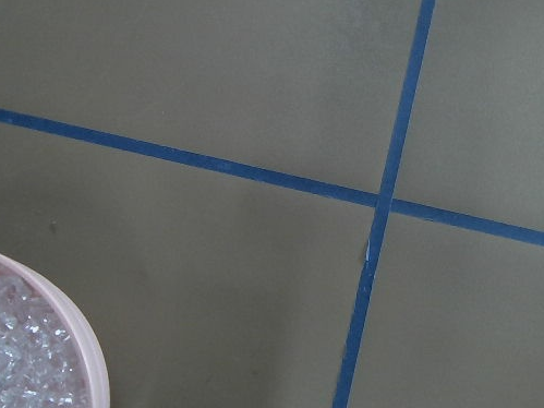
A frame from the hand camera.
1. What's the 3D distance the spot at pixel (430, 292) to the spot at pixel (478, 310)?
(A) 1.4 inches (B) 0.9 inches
A
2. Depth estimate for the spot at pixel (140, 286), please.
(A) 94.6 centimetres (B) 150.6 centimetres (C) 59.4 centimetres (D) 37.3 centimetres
D
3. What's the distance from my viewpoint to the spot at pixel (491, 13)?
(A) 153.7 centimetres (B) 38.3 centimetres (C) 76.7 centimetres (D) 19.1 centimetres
B
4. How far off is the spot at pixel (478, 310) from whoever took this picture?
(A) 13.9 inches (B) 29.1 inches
A
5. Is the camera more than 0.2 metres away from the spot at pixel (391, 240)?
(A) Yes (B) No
A
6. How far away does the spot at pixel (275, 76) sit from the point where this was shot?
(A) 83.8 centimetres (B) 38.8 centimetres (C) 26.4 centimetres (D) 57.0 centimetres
B
